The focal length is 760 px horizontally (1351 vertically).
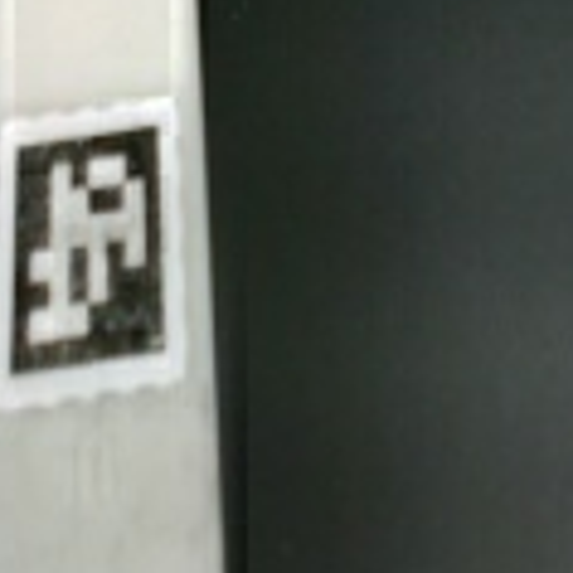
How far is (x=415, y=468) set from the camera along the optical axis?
0.402 ft

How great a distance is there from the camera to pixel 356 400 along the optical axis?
12.6 cm

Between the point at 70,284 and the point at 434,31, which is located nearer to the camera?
the point at 70,284

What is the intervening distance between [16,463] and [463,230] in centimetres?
8.0

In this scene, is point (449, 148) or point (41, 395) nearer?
point (41, 395)

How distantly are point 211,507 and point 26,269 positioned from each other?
0.030 meters

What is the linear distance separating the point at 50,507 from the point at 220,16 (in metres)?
0.076

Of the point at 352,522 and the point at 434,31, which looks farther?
the point at 434,31

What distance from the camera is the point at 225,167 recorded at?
13.8cm

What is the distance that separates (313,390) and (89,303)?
4.3 cm

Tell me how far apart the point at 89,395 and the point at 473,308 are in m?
0.068

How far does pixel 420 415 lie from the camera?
0.125 meters

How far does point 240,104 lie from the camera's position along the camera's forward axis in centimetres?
14.2

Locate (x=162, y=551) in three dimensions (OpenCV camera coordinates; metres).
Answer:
(-0.014, 0.017, 0.086)

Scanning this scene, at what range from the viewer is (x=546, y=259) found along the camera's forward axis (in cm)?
13.4

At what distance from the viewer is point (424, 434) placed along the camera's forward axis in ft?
0.408

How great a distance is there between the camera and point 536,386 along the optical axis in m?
0.128

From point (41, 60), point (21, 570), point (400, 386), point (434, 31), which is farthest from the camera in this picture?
point (434, 31)

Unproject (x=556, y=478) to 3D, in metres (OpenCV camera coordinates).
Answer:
(0.041, 0.017, 0.123)

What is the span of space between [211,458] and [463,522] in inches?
1.89

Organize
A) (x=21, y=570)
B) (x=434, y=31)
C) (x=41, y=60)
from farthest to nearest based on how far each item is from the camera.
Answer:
1. (x=434, y=31)
2. (x=41, y=60)
3. (x=21, y=570)

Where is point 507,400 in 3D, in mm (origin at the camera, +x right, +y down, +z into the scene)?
(35, 10, 127)

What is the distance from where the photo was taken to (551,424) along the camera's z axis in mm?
126
